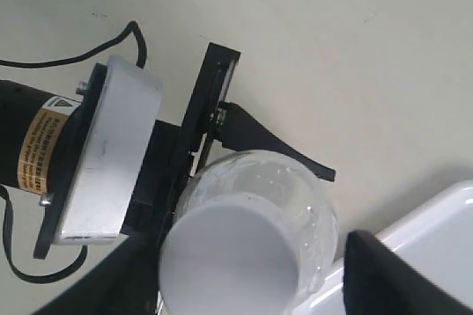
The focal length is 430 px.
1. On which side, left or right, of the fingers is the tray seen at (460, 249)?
Right.
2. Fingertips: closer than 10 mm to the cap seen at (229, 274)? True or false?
False.
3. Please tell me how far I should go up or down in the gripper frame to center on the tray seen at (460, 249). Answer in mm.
Down: 114 mm.
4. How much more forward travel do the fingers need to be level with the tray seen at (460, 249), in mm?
174 mm.
